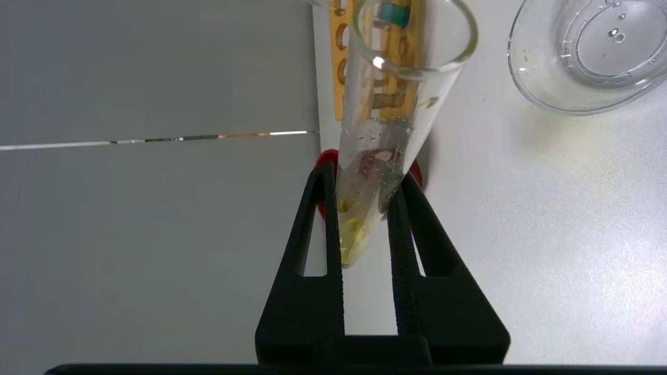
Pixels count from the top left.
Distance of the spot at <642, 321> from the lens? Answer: 21.1 centimetres
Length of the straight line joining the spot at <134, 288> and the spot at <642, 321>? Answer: 48.9 centimetres
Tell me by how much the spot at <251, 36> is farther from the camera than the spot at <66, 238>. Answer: 8.0 centimetres
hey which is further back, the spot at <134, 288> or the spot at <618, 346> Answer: The spot at <134, 288>
